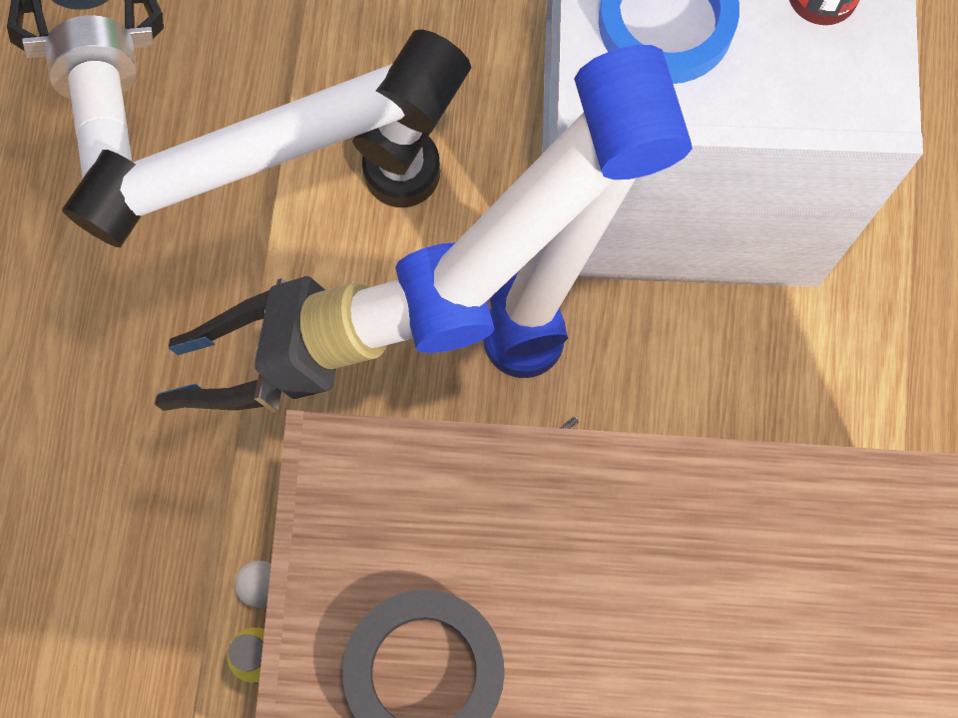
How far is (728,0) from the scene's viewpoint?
1.08 m

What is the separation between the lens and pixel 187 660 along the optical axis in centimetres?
202.8

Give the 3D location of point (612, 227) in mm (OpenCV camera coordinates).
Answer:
(118, -116, 1265)

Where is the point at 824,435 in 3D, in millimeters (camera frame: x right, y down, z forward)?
(331, 73, 1371)

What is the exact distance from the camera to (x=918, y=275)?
85.56 inches

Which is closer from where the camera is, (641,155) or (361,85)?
(641,155)

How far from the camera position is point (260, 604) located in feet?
4.27

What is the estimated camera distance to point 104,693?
79.39 inches

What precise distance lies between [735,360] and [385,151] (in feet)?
1.29

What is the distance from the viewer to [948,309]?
7.086 ft

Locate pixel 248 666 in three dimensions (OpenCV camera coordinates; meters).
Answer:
(-0.190, 0.254, 1.183)

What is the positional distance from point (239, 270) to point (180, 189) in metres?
0.96

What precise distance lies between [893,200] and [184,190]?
2.293 feet

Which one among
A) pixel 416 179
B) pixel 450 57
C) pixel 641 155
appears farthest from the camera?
pixel 416 179

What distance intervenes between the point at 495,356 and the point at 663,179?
0.931ft

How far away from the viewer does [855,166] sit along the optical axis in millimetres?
1108

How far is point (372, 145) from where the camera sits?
1304 millimetres

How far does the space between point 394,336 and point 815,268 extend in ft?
1.57

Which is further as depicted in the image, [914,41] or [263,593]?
[263,593]

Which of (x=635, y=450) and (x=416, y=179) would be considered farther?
(x=416, y=179)

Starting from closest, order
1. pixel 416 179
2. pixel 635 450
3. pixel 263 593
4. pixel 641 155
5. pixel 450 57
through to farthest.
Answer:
pixel 641 155 → pixel 635 450 → pixel 450 57 → pixel 263 593 → pixel 416 179

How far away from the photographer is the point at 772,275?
137.9 centimetres

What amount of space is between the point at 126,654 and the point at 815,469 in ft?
4.12
